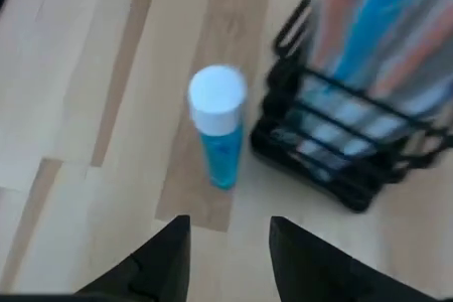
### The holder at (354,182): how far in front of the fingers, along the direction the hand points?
2.6 in

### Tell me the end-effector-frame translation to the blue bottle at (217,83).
Left 0.1 in; up 1.7 in; forward 1.4 in

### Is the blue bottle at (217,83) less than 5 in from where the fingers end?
Yes

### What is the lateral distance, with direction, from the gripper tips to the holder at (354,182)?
Right 2.9 in

